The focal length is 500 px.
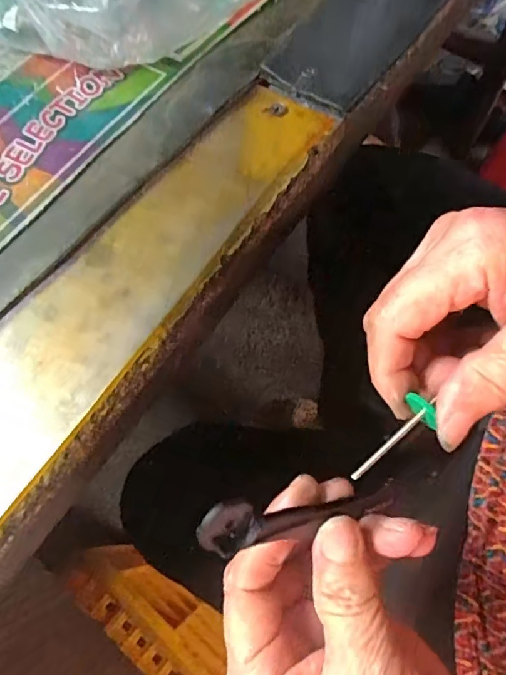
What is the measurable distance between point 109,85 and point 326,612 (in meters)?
0.254

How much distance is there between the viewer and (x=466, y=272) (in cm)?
16.7

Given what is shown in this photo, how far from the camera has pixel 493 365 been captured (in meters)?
0.174

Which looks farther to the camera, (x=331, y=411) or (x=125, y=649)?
(x=331, y=411)

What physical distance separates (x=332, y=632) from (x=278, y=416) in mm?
671

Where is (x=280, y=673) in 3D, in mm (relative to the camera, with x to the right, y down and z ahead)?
(9, 114, 170)

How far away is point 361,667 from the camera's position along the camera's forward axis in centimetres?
16.1

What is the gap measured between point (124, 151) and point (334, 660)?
0.221m

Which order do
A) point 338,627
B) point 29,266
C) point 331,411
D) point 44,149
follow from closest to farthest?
point 338,627 < point 29,266 < point 44,149 < point 331,411

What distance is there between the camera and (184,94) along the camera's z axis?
239 millimetres

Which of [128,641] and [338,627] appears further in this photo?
[128,641]

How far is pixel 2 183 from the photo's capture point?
0.229 metres

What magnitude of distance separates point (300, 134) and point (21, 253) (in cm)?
13.6

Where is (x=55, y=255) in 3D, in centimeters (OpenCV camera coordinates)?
(-8.4, -3.5, 21.2)

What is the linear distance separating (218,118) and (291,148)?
3.7 centimetres

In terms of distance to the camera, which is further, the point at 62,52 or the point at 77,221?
the point at 62,52

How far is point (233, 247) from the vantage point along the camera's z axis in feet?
0.709

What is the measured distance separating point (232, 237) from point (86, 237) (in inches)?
2.49

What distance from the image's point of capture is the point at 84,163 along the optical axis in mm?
231

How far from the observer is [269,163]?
0.748 feet

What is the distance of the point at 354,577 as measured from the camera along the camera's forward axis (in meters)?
0.172

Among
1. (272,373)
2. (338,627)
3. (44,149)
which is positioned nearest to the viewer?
(338,627)

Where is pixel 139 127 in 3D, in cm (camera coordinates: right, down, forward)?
(-5.3, -9.9, 23.5)
